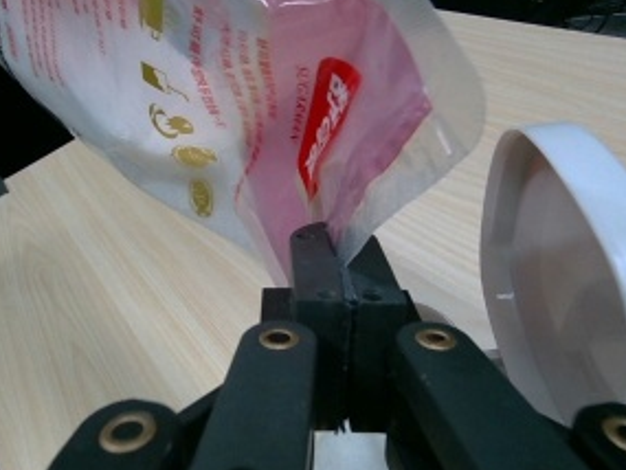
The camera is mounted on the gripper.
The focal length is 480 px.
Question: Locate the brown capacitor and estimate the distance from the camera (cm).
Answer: brown capacitor not found

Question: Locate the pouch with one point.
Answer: (240, 91)

